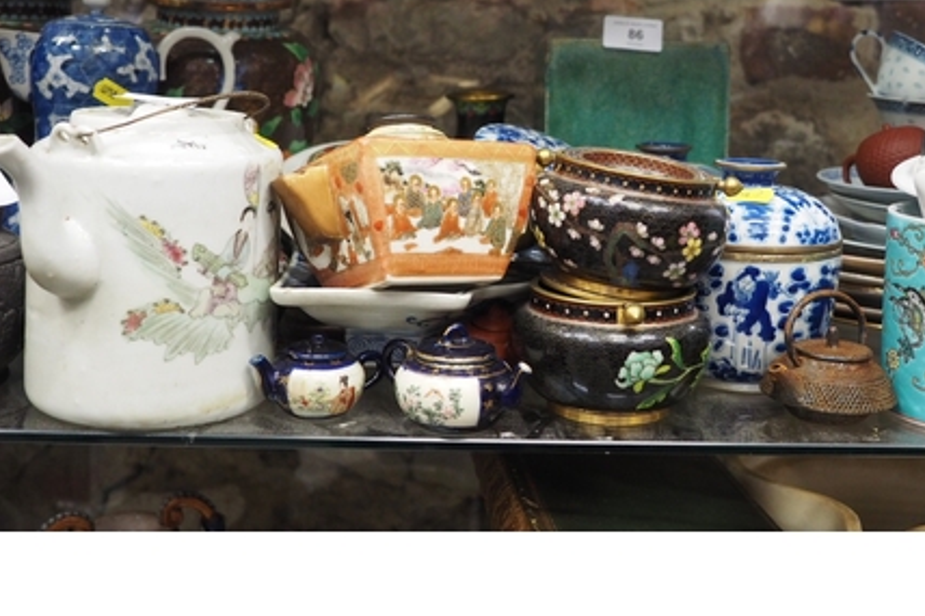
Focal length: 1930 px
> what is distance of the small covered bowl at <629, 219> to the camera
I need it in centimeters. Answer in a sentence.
The small covered bowl at <629, 219> lies at roughly 99.9 centimeters from the camera.
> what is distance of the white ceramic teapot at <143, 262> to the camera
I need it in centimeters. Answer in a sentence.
The white ceramic teapot at <143, 262> lies at roughly 99.2 centimeters from the camera.
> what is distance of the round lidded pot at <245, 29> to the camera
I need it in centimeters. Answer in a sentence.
The round lidded pot at <245, 29> lies at roughly 121.9 centimeters from the camera.
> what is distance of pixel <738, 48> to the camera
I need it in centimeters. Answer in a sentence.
Pixel <738, 48> lies at roughly 142.7 centimeters from the camera.
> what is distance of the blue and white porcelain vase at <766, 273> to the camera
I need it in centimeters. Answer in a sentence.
The blue and white porcelain vase at <766, 273> lies at roughly 106.4 centimeters from the camera.
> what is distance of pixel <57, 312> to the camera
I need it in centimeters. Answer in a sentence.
Pixel <57, 312> lies at roughly 100.8 centimeters from the camera.
